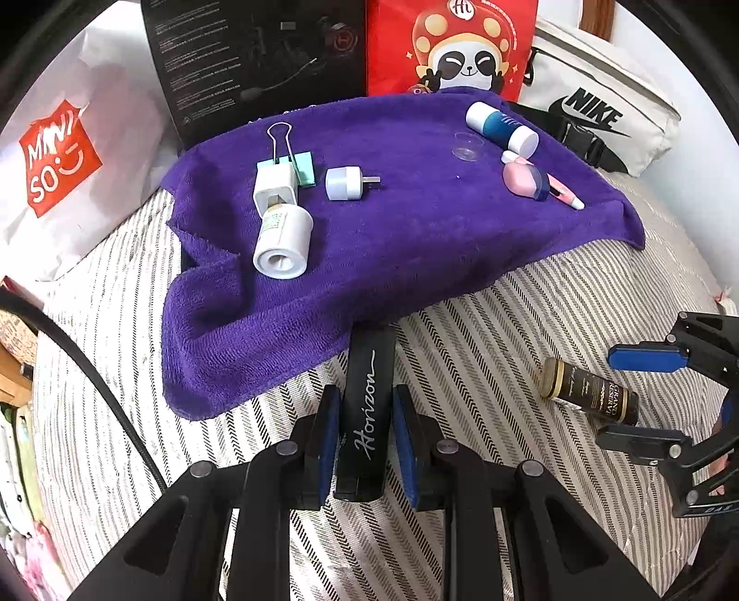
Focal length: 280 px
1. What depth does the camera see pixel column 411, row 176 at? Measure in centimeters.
19.3
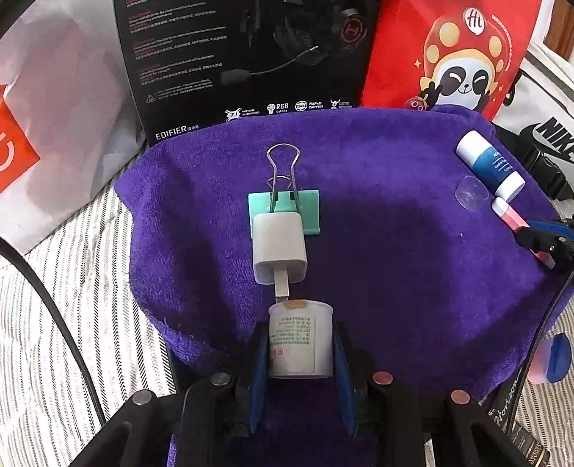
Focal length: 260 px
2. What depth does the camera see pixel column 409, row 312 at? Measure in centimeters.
12.9
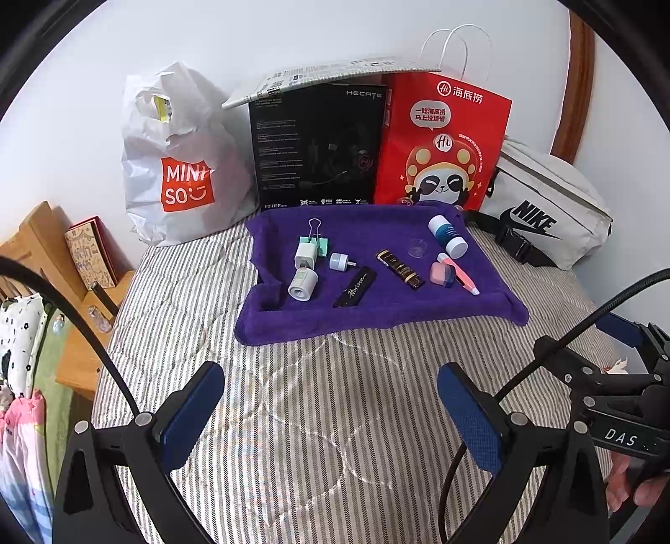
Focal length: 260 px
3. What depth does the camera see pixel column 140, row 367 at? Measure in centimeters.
25.0
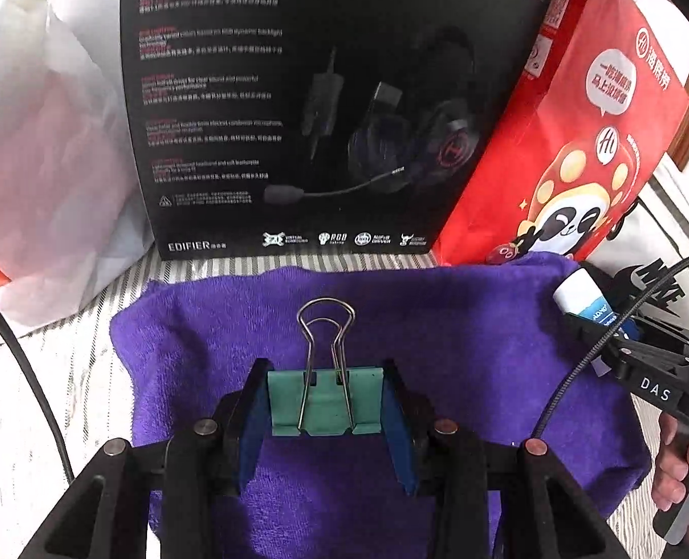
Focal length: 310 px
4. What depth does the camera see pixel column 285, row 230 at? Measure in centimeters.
19.7
